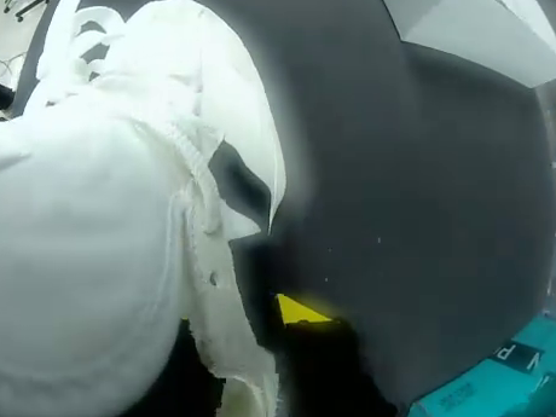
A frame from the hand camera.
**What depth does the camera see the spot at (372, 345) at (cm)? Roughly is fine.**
18

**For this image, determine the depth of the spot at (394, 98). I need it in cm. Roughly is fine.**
18

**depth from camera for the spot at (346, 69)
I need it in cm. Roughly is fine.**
17

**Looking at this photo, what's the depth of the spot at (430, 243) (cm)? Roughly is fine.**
18

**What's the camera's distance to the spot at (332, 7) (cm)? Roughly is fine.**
17

